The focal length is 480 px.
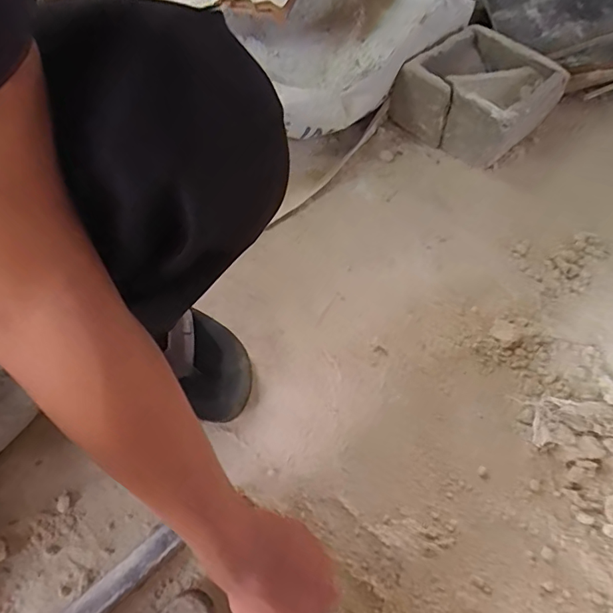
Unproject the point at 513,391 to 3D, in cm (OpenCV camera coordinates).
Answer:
(25.7, 10.5, 60.1)

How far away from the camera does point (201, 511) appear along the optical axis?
1.042 feet

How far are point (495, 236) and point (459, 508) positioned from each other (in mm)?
389

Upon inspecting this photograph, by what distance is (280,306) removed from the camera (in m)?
0.638

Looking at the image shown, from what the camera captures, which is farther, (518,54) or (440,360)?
(518,54)

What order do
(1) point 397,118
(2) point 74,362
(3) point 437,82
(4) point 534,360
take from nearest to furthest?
1. (2) point 74,362
2. (4) point 534,360
3. (3) point 437,82
4. (1) point 397,118

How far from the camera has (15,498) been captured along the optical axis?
0.514m

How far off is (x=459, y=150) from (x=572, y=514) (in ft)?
1.719

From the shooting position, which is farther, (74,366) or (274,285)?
(274,285)

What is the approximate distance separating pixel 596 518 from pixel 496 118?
0.528 meters

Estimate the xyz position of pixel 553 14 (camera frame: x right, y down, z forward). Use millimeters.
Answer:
(428, -505, 828)

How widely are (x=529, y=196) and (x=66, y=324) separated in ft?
2.424

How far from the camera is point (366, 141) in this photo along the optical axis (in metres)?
0.790

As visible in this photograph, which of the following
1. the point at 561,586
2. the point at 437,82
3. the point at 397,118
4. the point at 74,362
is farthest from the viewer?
the point at 397,118

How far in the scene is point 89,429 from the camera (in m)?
0.250

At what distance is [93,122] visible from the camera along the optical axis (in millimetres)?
194

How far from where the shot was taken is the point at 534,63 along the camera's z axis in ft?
2.520

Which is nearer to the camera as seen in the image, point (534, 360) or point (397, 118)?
point (534, 360)

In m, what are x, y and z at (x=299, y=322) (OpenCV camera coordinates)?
(-0.009, 0.021, 0.628)

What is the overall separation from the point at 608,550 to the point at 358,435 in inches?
11.29

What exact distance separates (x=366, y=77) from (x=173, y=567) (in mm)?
674

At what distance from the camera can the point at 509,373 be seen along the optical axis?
61.1 cm

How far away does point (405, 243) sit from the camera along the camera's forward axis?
27.19 inches
